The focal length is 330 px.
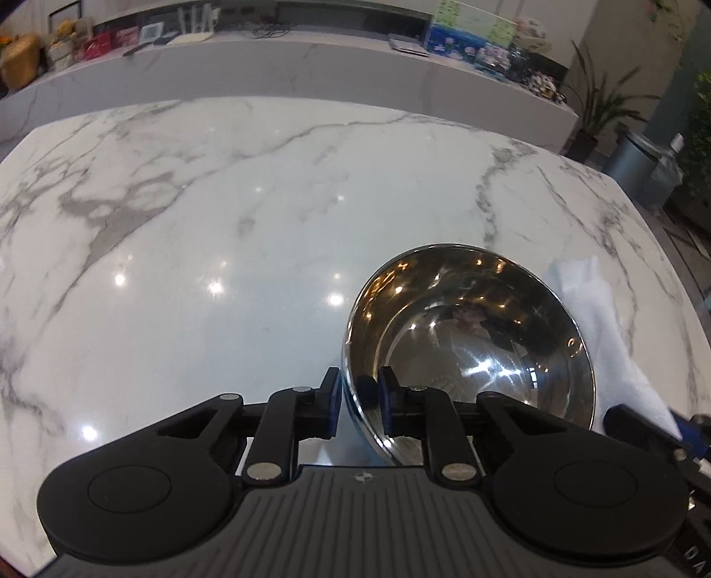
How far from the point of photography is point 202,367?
17.6cm

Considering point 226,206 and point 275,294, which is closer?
point 275,294

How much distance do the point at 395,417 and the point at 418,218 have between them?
0.729 feet

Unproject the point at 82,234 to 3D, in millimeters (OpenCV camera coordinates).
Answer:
(-246, -54, 211)

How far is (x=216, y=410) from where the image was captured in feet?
0.273

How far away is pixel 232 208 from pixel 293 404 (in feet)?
0.691

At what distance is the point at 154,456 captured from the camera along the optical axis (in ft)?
0.189

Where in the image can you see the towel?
(596, 311)

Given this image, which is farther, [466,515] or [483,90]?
[483,90]

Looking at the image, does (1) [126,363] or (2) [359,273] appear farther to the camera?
(2) [359,273]

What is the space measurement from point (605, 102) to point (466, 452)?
186.3cm

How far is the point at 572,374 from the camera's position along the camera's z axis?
138mm

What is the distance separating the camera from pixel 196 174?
27.3 centimetres

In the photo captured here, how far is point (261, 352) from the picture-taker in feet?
0.618

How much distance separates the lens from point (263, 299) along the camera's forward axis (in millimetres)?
209

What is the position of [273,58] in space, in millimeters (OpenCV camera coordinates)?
(-340, -919, 1008)

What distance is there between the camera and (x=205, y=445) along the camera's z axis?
6.6cm

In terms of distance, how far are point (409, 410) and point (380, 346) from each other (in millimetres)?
65
